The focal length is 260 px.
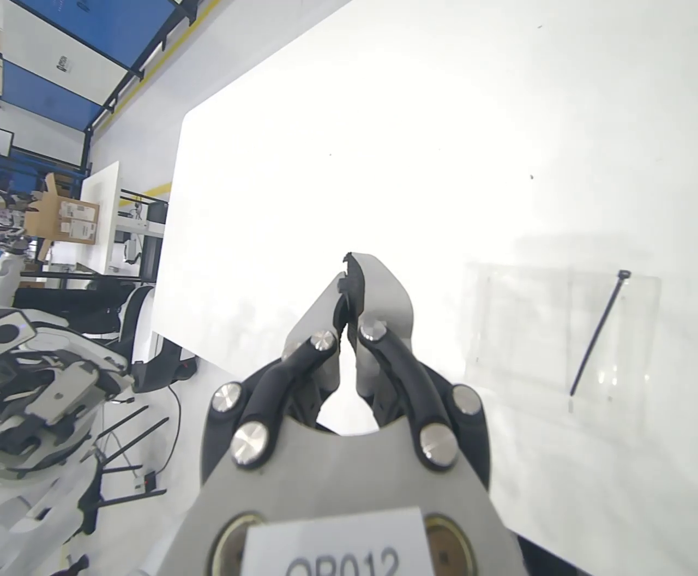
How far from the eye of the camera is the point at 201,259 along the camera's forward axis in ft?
1.690

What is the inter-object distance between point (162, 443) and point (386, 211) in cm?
309.5

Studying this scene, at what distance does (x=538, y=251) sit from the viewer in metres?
0.208

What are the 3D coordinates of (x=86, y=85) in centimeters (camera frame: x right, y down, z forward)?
(-307.9, -220.0, 276.2)

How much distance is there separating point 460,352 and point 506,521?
0.139 meters

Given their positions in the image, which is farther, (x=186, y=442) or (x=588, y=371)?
(x=186, y=442)

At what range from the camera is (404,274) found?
27.1cm

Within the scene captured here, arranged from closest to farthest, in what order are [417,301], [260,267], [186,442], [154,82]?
1. [417,301]
2. [260,267]
3. [186,442]
4. [154,82]

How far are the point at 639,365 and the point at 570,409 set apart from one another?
0.055 meters

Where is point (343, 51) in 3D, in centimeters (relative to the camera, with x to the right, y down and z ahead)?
(-1.4, -31.1, 33.9)

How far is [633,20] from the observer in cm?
18.3

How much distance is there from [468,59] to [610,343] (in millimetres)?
286

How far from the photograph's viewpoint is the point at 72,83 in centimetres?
274.2

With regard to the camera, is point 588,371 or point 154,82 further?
point 154,82

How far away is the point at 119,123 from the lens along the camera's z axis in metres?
2.871

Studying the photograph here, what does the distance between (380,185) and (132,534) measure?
4.190 metres

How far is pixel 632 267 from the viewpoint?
0.582ft

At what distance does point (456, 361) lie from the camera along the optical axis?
236mm

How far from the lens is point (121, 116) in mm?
2820

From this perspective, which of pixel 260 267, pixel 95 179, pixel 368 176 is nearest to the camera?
pixel 368 176

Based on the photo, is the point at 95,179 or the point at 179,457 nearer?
the point at 95,179

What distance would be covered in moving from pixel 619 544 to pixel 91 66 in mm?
4498

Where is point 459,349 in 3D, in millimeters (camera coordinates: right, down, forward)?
(102, 70, 235)
